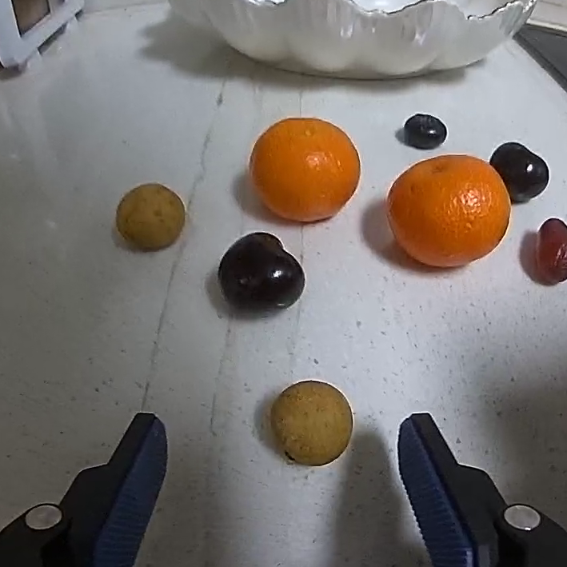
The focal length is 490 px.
Prompt: The dark cherry @ (x=257, y=274) needs to end up where the white shell-shaped bowl @ (x=356, y=7) is; how far left/right, up/down and forward/back should it go by the camera's axes?
a) 4.6 cm right; 14.1 cm down; 6.4 cm forward b) 4.6 cm right; 14.1 cm up; 6.4 cm forward c) 4.6 cm left; 14.1 cm down; 6.4 cm forward d) 4.6 cm left; 14.1 cm up; 6.4 cm forward
Response: b

Prompt: With respect to the white shell-shaped bowl @ (x=356, y=7), is the reddish grape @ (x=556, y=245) on the right or the left as seen in the photo?
a) right b) left
Response: a

Prompt: On the screen, to get to the reddish grape, which vertical direction does the small round tan fruit @ (x=311, y=418) need to take?
a) down b) up
Response: b

Prompt: If the robot picked up the small round tan fruit @ (x=311, y=418) and set it down at the white shell-shaped bowl @ (x=356, y=7), would the object move farther from the camera or closer to the camera?
a) closer b) farther
Response: b

Prompt: Going by the photo, to move the reddish grape to where the small round tan fruit @ (x=311, y=418) is, would you go right or left?
a) right b) left
Response: b

Prompt: Is the small round tan fruit @ (x=311, y=418) less wide than 1 cm?
a) No b) Yes
Response: a

